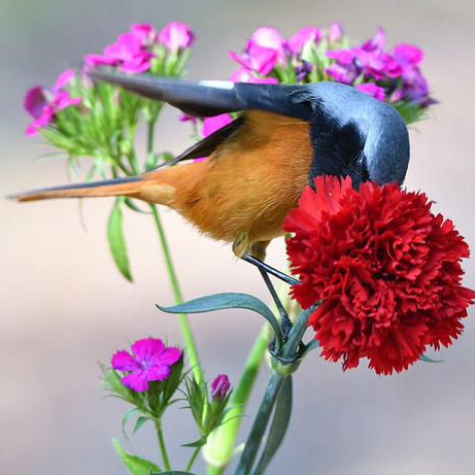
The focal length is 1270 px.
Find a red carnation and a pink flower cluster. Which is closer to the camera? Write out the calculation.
Red carnation: at (377, 273), depth ≈ 34.6 cm
Pink flower cluster: at (340, 67), depth ≈ 45.1 cm
Depths: 34.6 < 45.1
Answer: red carnation
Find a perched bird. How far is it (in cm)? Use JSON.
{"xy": [256, 153], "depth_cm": 42.6}
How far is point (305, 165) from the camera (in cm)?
41.6
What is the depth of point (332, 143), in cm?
41.1
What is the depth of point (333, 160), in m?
0.412
